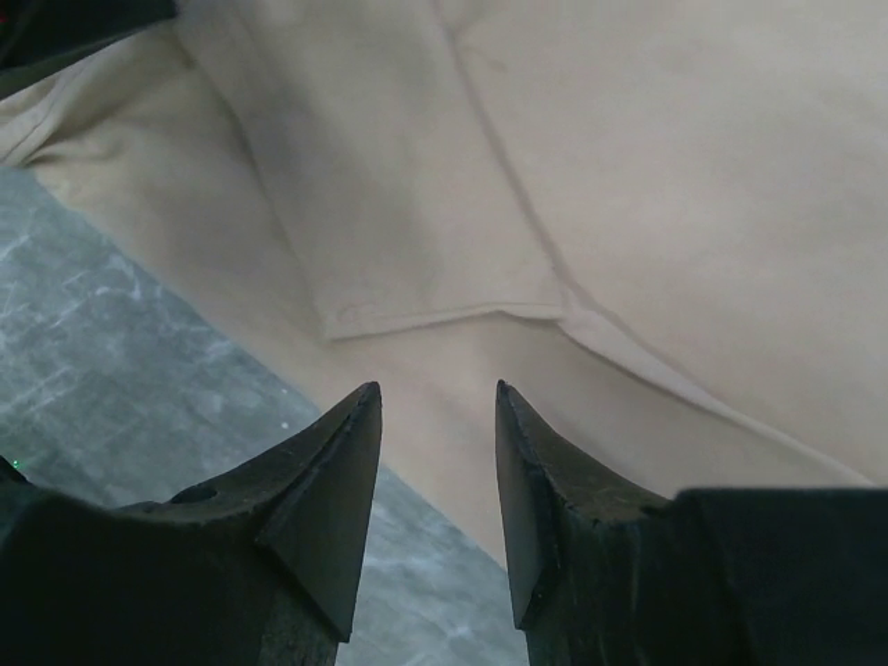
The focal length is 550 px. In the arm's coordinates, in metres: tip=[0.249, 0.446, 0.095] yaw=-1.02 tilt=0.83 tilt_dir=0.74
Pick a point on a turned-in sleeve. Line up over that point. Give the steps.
Turned-in sleeve: pixel (418, 208)
Where the gripper would land: (482, 364)
Offset right in the picture ≈ -0.026 m
Offset up in the picture ≈ 0.064 m
Picture right, in the arm's axes = (cos(yaw), sin(yaw)) = (cos(-1.02), sin(-1.02)) = (0.523, -0.852)
Picture up, in the arm's axes = (-sin(yaw), cos(yaw)) = (0.852, 0.523)
Move = offset right · picture right + offset up · picture up = -0.026 · (0.523, -0.852) + 0.064 · (0.852, 0.523) = (0.041, 0.056) m
New position = tip + move = (0.249, 0.446) + (0.041, 0.056) = (0.290, 0.502) m
Length of the move = √(0.041² + 0.056²) = 0.069 m
Lined up to begin with (within 0.02 m)? 0.069 ≥ 0.02, so no
